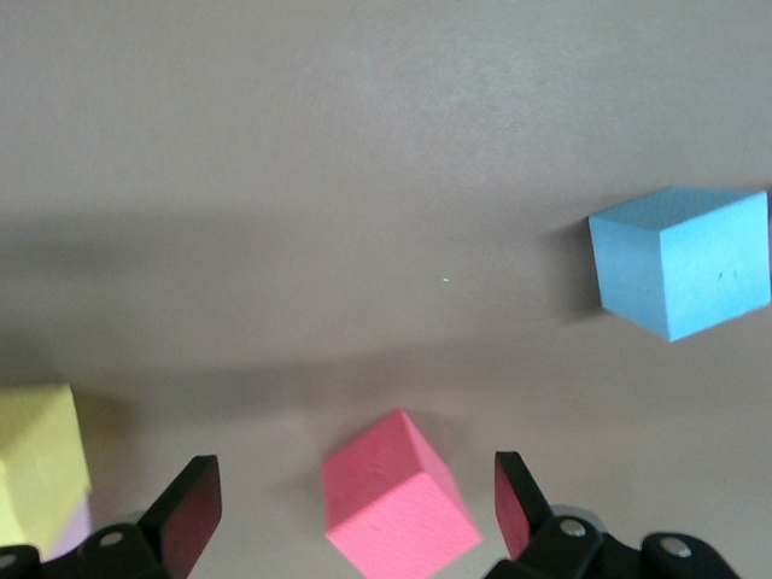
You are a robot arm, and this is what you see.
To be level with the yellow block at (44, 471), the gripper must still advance 53 millimetres.
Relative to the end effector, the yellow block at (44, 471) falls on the left.
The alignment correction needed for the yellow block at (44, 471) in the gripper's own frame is 151 millimetres to the left and 31 millimetres down.
